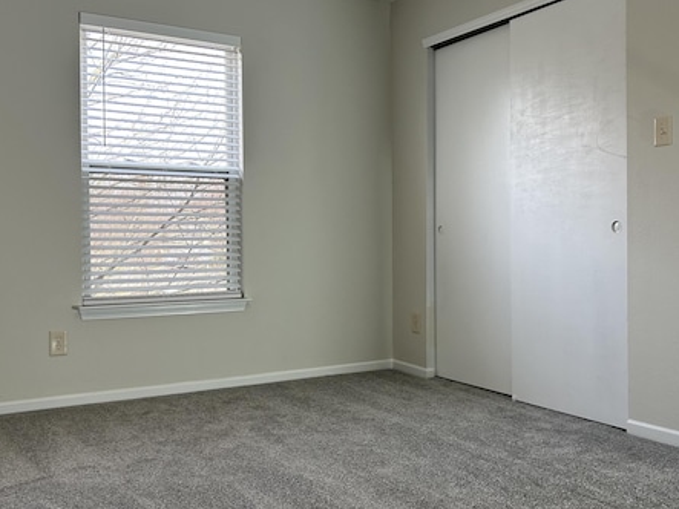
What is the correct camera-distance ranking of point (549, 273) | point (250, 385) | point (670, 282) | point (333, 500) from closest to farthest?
point (333, 500) → point (670, 282) → point (549, 273) → point (250, 385)

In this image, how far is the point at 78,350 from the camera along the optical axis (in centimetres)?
365

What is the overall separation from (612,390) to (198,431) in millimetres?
1849

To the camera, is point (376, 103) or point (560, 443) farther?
point (376, 103)

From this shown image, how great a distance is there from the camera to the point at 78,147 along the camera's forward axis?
143 inches

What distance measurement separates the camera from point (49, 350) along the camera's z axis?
3.58 meters

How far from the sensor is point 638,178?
2949mm

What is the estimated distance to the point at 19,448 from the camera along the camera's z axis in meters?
2.91

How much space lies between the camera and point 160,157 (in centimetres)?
384

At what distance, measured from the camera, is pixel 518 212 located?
11.8ft

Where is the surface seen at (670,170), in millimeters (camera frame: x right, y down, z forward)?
(1353, -341, 2813)

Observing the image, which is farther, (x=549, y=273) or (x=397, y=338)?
(x=397, y=338)

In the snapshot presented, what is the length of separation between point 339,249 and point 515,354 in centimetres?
133

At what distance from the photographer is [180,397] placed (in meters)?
3.80

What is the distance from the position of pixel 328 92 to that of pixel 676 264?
2363mm

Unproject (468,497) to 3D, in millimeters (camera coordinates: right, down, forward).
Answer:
(419, 789, 2277)

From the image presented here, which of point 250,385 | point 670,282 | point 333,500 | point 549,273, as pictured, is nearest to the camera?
point 333,500

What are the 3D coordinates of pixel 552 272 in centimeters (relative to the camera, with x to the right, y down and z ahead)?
(104, 9, 339)

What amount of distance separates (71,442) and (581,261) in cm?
239

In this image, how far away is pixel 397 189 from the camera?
4.51 m

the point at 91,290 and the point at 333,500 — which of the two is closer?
the point at 333,500

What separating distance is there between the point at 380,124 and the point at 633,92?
6.20 feet

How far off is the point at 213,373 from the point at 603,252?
2.21 meters
